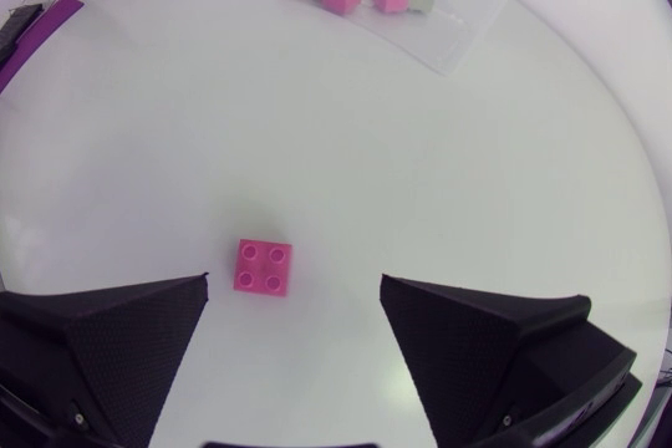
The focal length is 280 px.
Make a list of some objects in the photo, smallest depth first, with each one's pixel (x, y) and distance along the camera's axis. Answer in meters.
pink toy brick: [261, 266], 0.163 m
clear plastic tray: [439, 39], 0.239 m

